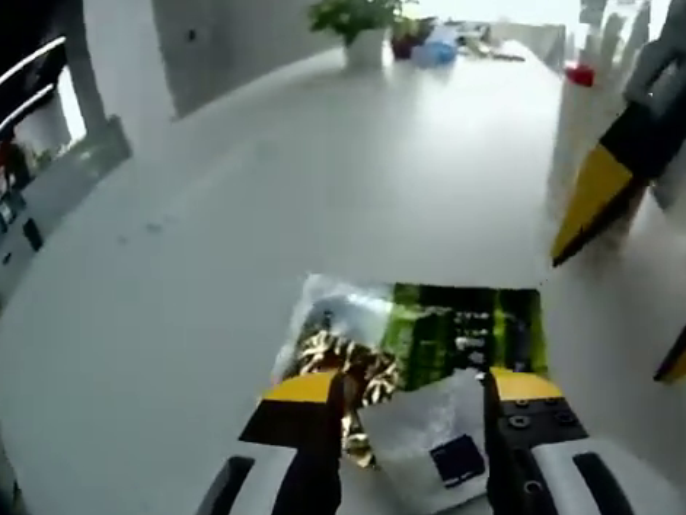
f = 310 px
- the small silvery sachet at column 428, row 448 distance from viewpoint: 12.3 cm
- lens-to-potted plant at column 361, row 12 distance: 73.1 cm
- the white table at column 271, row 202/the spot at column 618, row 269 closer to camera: the spot at column 618, row 269
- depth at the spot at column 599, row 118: 12.3 cm
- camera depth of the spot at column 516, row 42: 112.0 cm
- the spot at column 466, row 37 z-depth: 91.6 cm
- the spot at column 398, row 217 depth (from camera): 25.6 cm
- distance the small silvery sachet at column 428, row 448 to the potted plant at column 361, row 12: 103.5 cm
